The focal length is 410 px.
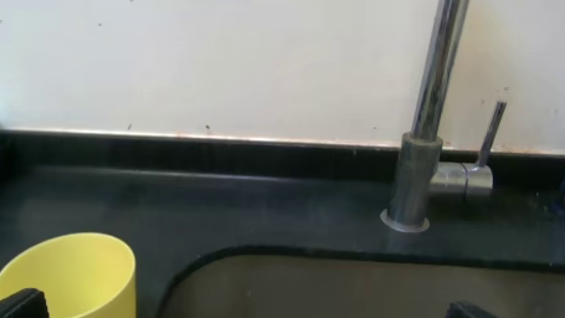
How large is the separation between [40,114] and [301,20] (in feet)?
1.110

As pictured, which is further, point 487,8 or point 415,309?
point 487,8

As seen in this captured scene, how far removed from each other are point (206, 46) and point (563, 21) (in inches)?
14.68

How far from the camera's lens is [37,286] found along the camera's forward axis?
0.227 m

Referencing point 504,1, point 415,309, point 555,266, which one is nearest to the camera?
point 415,309

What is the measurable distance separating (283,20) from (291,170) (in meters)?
0.171

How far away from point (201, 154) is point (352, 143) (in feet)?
0.595

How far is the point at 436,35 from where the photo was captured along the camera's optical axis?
1.176ft

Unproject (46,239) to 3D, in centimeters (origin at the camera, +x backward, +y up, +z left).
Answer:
(-36.4, -7.6, 22.4)

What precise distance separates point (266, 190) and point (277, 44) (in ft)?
0.539

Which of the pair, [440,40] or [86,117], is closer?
[440,40]

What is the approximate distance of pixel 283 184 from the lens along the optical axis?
0.482 metres

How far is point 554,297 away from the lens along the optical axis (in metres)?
0.345

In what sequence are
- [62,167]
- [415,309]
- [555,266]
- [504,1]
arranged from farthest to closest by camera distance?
1. [62,167]
2. [504,1]
3. [555,266]
4. [415,309]

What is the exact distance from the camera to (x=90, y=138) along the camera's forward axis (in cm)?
48.3

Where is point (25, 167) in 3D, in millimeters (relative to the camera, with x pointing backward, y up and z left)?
(-489, -10, 327)

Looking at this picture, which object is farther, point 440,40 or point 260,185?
point 260,185

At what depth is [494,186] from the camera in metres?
0.494

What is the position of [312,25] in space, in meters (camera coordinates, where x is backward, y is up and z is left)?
(-0.450, 0.144, -0.031)

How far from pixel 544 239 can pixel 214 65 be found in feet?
1.250

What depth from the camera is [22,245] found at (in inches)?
13.95

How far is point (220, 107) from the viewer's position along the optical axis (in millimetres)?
486

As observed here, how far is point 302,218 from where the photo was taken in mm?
419
